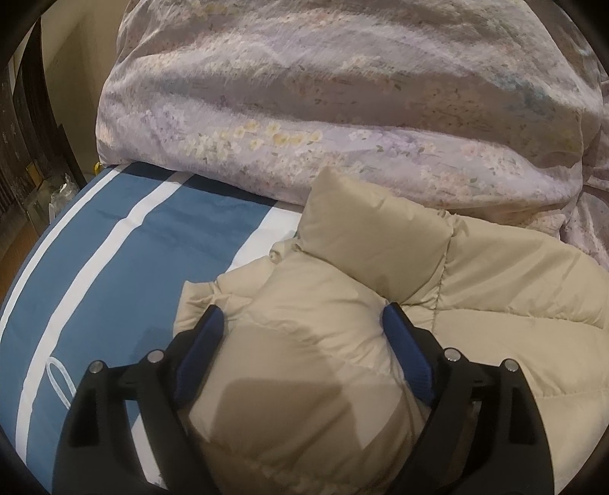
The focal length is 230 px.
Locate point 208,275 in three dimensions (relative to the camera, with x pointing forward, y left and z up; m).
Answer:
(0.146, 0.063, -0.018)

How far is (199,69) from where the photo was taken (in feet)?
0.46

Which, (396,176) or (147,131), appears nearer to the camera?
(396,176)

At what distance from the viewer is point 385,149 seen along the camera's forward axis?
0.463 feet

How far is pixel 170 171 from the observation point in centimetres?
22.1

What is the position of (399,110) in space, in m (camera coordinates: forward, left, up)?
(0.129, -0.065, 0.093)

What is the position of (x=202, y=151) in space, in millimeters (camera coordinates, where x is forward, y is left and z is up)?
(170, 84, 81)

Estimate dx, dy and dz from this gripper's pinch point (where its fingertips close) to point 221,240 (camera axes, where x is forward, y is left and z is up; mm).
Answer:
(34, 60, 41)

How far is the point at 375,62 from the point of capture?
11.0 centimetres

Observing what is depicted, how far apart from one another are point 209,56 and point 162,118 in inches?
2.94

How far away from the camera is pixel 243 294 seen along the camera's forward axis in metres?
0.13

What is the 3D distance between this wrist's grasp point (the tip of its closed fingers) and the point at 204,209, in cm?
12.0

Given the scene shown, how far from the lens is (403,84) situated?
0.11m

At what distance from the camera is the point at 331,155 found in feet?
0.50

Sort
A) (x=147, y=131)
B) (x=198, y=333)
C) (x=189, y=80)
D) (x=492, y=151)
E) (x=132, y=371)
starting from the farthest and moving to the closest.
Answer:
(x=147, y=131), (x=189, y=80), (x=492, y=151), (x=198, y=333), (x=132, y=371)

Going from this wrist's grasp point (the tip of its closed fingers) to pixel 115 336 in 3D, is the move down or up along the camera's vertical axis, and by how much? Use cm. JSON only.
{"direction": "down", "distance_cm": 2.4}

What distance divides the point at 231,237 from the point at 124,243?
0.10m

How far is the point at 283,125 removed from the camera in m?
0.16

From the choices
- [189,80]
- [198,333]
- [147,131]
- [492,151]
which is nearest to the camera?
[198,333]

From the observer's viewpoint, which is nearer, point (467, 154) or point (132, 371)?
point (132, 371)

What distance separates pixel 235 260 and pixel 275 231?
37mm

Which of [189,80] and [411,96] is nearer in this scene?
[411,96]

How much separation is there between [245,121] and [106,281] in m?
0.17

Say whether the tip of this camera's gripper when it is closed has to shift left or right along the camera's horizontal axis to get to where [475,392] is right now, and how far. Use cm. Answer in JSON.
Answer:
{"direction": "right", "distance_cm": 6.0}

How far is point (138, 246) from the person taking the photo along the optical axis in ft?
0.52

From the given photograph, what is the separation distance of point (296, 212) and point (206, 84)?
0.445ft

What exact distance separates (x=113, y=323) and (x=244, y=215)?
13.3cm
